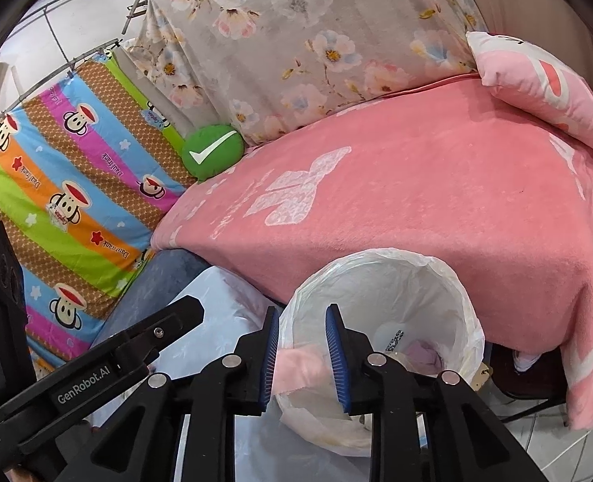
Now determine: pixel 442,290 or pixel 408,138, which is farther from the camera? pixel 408,138
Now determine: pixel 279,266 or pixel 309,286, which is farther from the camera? pixel 279,266
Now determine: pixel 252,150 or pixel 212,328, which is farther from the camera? pixel 252,150
